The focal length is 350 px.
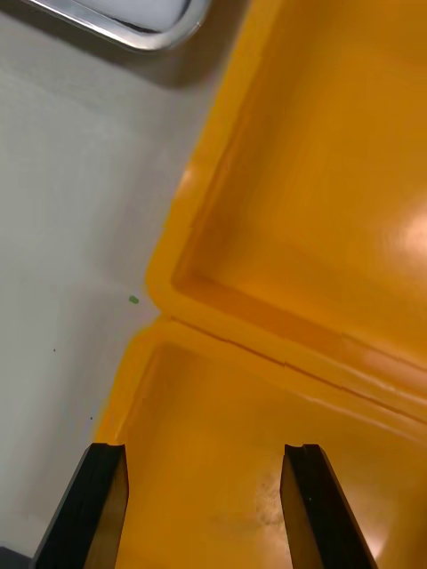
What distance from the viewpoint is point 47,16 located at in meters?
0.253

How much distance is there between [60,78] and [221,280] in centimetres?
19.4

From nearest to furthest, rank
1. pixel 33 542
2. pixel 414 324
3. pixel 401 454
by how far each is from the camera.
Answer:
pixel 414 324, pixel 401 454, pixel 33 542

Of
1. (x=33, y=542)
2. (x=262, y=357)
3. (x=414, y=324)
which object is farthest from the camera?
(x=33, y=542)

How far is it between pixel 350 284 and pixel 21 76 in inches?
11.61

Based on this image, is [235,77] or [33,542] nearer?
[235,77]

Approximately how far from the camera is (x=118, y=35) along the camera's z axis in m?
0.241

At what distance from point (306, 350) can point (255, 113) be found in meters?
0.171

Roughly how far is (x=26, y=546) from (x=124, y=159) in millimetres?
374

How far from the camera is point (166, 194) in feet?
0.886

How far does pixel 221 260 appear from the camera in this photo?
27.4 cm

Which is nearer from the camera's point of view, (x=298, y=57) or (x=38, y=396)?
(x=298, y=57)

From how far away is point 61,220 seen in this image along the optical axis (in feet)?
0.888

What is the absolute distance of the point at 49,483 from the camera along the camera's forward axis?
323 millimetres

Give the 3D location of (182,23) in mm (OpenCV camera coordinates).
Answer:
(-16, -184, 245)

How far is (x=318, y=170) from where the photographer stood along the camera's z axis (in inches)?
10.15

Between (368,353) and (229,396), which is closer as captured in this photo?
(368,353)

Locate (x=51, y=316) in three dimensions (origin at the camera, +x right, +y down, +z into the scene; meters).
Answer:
(-0.126, 0.027, 0.285)

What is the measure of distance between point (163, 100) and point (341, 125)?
5.17 inches

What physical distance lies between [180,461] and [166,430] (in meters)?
0.032

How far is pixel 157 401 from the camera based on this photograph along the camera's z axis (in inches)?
11.73

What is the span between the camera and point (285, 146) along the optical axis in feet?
0.841

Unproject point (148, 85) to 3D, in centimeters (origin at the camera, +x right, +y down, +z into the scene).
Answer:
(-4.3, -14.7, 25.8)
